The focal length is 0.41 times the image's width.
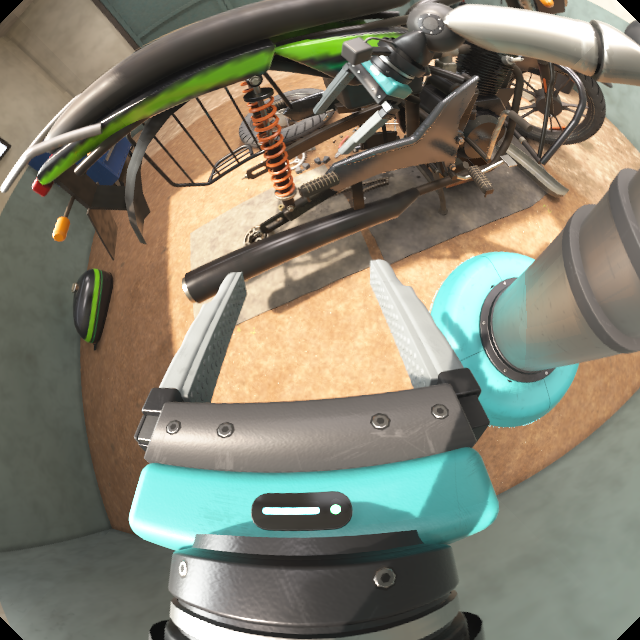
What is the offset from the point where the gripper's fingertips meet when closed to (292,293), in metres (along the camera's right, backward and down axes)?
(-0.092, -0.786, -0.069)

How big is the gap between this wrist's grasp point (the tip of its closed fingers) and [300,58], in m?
0.424

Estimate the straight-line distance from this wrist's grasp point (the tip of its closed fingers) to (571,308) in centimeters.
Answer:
24.5

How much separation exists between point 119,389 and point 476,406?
1.588 meters

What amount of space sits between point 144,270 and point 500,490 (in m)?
1.932

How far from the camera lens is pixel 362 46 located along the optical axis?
0.158 metres

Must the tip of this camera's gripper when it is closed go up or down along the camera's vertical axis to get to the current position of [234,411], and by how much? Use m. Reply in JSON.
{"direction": "down", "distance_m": 0.051}

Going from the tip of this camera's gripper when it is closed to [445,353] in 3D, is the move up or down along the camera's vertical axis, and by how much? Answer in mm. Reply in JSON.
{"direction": "down", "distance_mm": 40}

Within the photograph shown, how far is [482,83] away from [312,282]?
89.9 centimetres

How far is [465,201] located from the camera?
33.89 inches

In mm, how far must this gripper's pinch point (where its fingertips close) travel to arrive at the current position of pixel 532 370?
401

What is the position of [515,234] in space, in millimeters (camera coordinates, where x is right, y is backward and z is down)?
(753, -781, -329)

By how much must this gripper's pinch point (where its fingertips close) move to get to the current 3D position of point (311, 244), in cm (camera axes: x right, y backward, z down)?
(-1.4, -49.7, -16.8)

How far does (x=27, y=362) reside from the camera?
86.8 cm

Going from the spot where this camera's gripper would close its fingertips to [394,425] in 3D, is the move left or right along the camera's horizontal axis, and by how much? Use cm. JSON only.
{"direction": "right", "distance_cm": 2.5}

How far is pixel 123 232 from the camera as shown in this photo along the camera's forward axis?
4.844 ft

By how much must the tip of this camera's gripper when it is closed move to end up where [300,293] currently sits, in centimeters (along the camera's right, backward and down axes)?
(-6.2, -77.7, -6.8)

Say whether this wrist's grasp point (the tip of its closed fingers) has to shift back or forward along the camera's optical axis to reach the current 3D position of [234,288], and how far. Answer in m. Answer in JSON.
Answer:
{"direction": "back", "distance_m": 0.023}

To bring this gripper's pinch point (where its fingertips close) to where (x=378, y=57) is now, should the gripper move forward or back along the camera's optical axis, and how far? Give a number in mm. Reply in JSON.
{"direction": "forward", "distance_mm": 28}

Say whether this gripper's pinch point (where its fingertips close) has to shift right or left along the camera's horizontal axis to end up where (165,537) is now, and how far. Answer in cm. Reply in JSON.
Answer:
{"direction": "left", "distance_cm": 2.3}
